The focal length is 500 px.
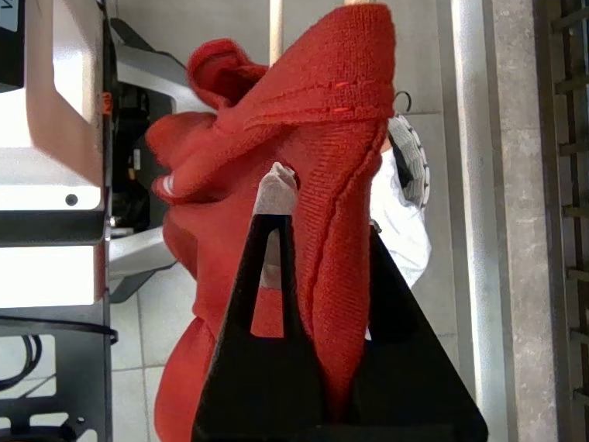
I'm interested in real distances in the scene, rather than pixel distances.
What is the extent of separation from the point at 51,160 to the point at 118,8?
1101mm

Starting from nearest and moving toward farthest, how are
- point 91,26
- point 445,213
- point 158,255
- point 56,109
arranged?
point 56,109 → point 91,26 → point 158,255 → point 445,213

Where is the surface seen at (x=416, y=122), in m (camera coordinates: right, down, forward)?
(0.321, -0.262, 1.350)

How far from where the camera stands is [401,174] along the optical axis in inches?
41.75

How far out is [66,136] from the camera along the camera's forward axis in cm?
30.2

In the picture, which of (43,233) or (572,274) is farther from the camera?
(572,274)

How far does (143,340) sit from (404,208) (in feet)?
2.332

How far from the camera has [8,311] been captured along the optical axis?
426mm

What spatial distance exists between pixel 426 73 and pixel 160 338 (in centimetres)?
97.1

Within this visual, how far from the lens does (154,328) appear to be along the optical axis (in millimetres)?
1242

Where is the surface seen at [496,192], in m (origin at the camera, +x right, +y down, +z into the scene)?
(0.452, -0.064, 1.161)

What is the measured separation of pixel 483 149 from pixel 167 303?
852 mm

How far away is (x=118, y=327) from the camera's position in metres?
1.229

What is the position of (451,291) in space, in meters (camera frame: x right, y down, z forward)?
(0.417, 0.187, 1.382)

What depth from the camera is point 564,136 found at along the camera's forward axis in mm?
1082

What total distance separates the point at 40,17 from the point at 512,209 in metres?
1.067

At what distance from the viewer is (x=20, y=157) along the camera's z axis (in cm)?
25.6

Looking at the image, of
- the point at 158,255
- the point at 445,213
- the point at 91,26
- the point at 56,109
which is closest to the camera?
the point at 56,109

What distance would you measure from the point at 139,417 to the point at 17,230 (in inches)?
37.58

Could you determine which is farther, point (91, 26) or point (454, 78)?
point (454, 78)

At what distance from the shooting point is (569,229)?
108.6 cm

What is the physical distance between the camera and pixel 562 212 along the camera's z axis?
1.082 m

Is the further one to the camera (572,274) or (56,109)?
(572,274)
